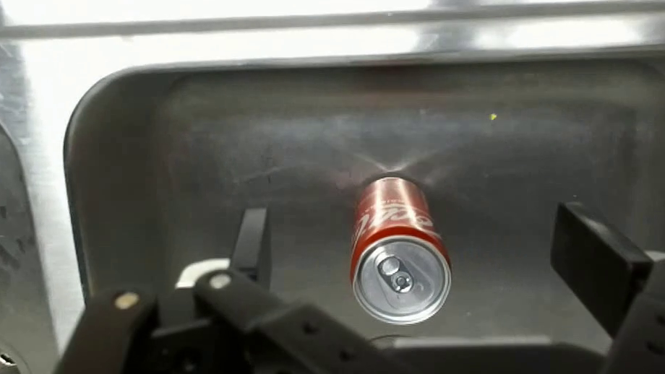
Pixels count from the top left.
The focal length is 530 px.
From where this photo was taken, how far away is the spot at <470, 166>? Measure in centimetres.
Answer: I'd estimate 37 centimetres.
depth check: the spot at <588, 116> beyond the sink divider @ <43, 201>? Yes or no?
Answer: Yes.
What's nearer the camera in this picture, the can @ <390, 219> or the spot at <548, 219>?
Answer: The can @ <390, 219>, I think.
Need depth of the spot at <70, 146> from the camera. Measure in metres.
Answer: 0.26 metres from the camera.
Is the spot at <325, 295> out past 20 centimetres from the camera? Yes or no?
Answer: Yes.
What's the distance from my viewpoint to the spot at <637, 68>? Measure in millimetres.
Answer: The depth is 339 millimetres.
